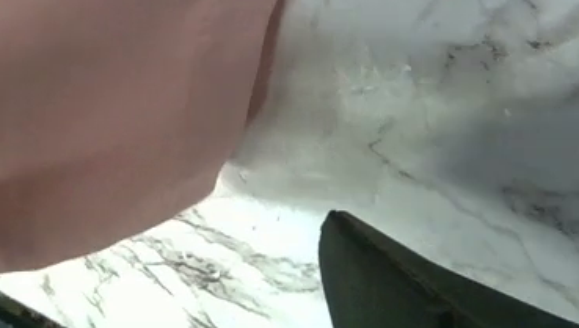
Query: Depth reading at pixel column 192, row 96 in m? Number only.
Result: 0.182
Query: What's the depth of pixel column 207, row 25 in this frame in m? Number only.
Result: 0.171
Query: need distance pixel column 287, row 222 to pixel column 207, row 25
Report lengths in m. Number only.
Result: 0.063
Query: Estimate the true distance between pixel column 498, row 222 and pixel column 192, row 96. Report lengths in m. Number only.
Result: 0.080
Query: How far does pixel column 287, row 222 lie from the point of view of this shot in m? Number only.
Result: 0.202
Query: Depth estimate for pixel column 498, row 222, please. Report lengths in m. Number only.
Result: 0.165
